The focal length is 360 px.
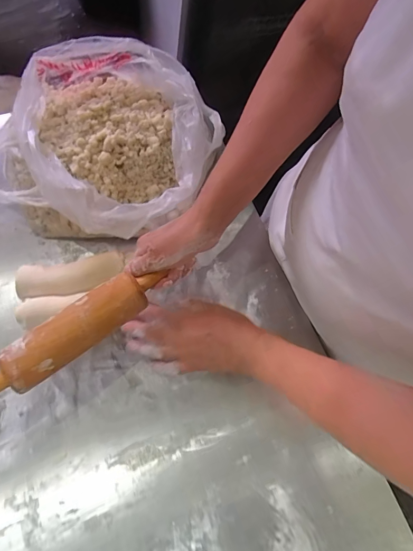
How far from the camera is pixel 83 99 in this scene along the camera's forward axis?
51.5 cm

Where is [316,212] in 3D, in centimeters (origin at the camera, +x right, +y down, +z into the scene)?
(11.5, -7.0, 38.9)

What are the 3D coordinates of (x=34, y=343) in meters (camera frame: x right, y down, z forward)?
(-0.184, 0.070, 0.370)

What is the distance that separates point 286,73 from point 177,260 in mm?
230

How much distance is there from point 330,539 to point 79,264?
0.468m

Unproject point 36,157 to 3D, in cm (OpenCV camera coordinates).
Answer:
(-23.6, -16.4, 45.0)

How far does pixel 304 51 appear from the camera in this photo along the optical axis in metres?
0.340

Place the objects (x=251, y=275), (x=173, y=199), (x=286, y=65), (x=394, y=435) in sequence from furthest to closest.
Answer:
(x=251, y=275) → (x=173, y=199) → (x=286, y=65) → (x=394, y=435)

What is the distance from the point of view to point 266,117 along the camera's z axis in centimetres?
36.2

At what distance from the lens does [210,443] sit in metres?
0.504

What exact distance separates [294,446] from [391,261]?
0.323m

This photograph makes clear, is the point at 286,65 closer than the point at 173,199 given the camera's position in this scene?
Yes

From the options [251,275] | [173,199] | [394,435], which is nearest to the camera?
[394,435]

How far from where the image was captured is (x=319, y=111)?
37.4 cm

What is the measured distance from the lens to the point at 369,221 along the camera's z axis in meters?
0.291

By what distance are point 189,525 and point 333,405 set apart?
0.260 metres

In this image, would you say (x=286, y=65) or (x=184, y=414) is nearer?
(x=286, y=65)

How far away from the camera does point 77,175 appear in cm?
48.6

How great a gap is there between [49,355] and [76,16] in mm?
874

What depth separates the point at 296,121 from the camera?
369 mm

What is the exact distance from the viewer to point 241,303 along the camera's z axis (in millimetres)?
562

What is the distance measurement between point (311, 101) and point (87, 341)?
13.80 inches
